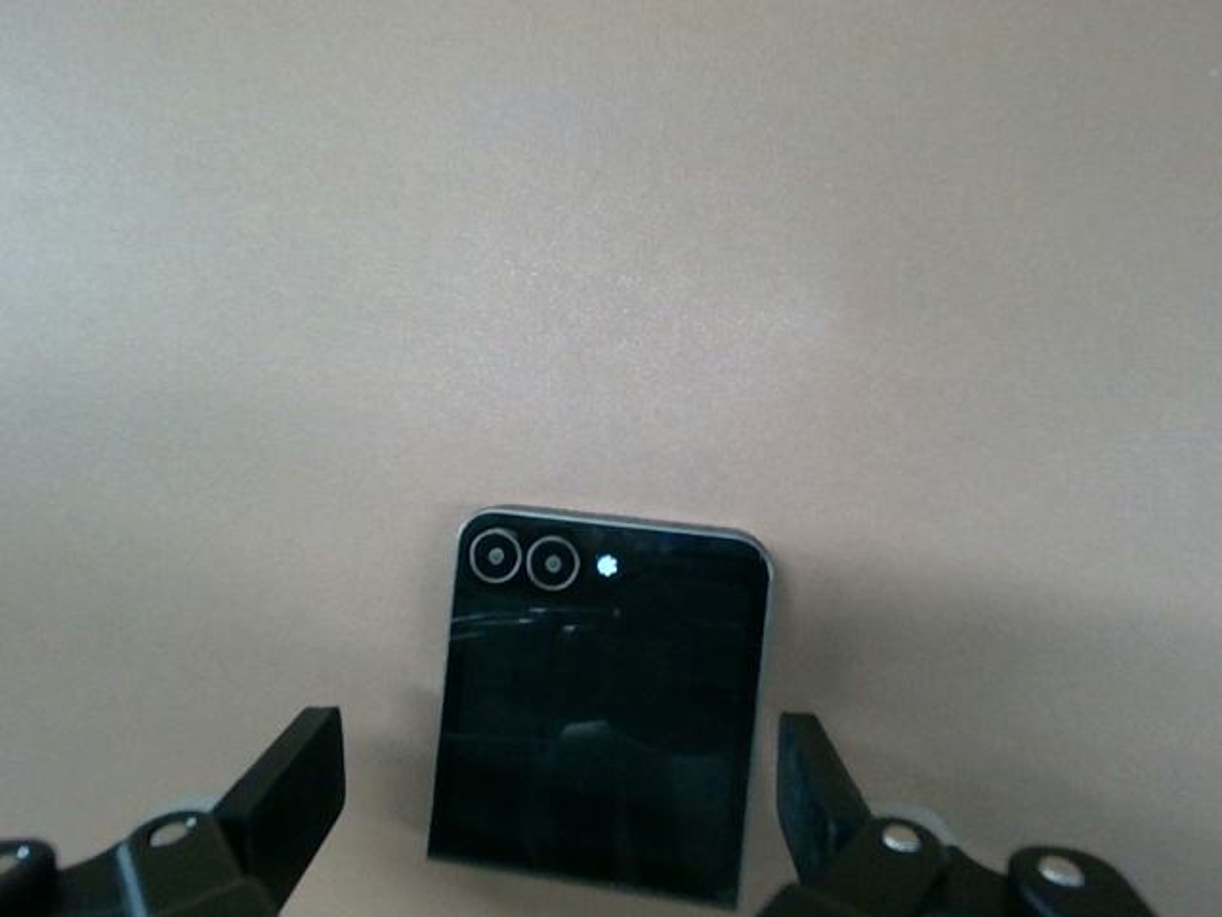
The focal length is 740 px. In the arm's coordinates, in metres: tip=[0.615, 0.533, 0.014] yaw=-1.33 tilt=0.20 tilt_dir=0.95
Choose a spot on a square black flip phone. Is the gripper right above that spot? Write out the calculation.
Square black flip phone: at (608, 635)
Spot straight below the gripper: (572, 721)
Error right in the picture ≈ 0.008 m
Error up in the picture ≈ 0.020 m
Picture right, in the arm's axes = (cos(yaw), sin(yaw)) = (cos(-1.33), sin(-1.33)) = (0.238, -0.971)
Picture up, in the arm's axes = (-sin(yaw), cos(yaw)) = (0.971, 0.238)
Move = error right · picture right + error up · picture up = 0.008 · (0.238, -0.971) + 0.020 · (0.971, 0.238) = (0.021, -0.003) m
Goal = tip + move = (0.615, 0.533) + (0.021, -0.003) = (0.636, 0.530) m
Distance to move = √(0.021² + (-0.003)²) = 0.021 m
Lined up (within 0.02 m)? 0.021 ≥ 0.02, so no
